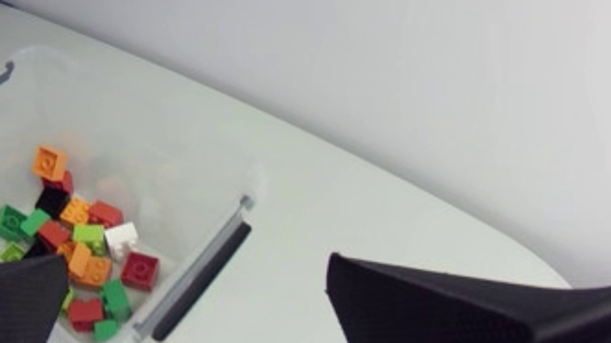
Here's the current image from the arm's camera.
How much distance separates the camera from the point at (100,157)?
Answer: The camera is 38.3 cm from the point at (100,157).
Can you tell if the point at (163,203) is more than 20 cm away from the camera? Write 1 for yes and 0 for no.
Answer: 1
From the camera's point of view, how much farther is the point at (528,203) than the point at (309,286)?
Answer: Around 10.0 cm, I think.
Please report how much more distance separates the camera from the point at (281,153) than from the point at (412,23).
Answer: by 10.9 cm
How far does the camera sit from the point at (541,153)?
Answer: 49.2 cm from the camera.
